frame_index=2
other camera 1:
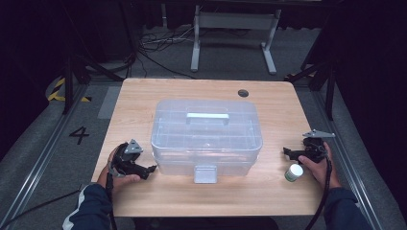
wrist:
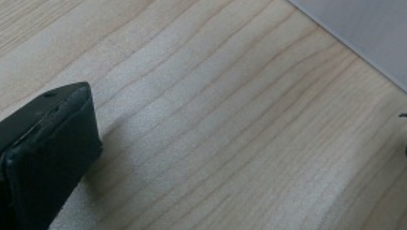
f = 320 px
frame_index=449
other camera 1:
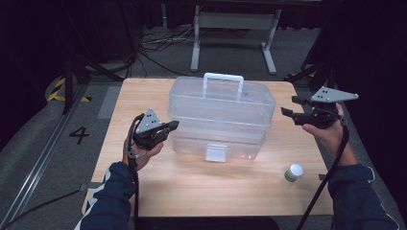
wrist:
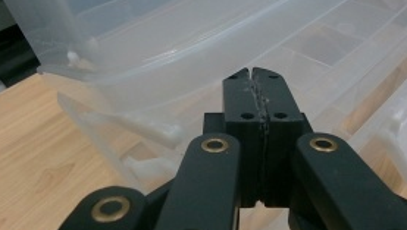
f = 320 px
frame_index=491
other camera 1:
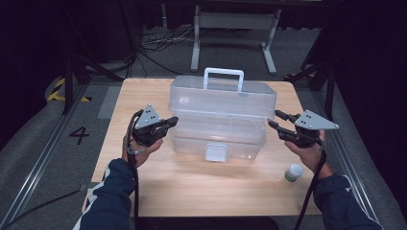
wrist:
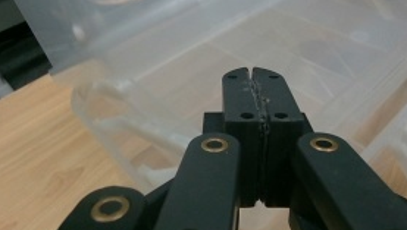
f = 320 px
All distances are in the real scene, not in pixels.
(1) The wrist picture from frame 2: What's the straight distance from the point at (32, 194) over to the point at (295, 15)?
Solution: 0.10 m.
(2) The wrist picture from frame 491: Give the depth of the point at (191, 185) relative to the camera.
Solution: 0.06 m.
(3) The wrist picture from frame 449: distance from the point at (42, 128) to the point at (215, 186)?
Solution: 0.34 m.
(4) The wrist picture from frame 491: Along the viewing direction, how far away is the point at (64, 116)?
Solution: 0.37 m.
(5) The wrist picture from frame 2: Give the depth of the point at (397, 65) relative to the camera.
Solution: 0.10 m.
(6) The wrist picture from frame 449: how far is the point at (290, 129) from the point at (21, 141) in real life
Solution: 0.34 m.
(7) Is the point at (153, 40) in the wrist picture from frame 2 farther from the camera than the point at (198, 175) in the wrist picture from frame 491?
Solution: Yes.
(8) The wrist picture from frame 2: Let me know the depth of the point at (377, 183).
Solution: 0.09 m.
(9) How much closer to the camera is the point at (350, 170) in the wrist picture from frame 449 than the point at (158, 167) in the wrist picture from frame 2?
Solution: 0.03 m.
